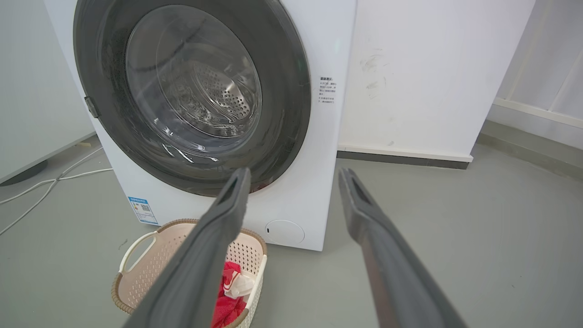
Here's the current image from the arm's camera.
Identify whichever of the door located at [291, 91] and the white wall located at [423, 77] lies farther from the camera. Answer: the white wall
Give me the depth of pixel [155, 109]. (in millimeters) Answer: 546 millimeters
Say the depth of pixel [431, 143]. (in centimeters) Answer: 103.7 centimeters
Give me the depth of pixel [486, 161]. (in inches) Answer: 44.6 inches
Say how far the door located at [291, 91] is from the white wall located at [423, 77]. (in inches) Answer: 30.5 inches
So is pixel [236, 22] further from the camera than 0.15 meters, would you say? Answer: yes
